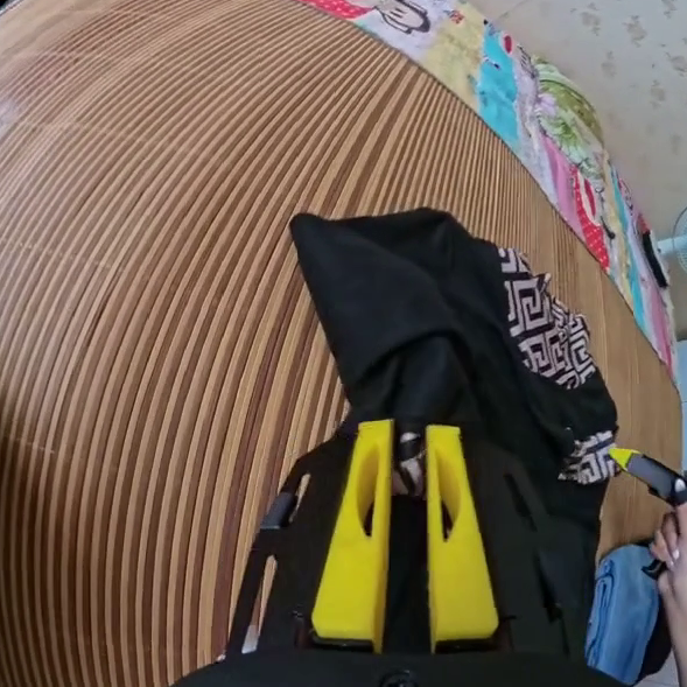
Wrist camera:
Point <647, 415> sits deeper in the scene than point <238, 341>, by 349 mm.
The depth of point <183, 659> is 117 mm.
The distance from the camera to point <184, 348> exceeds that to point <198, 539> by 30 mm.
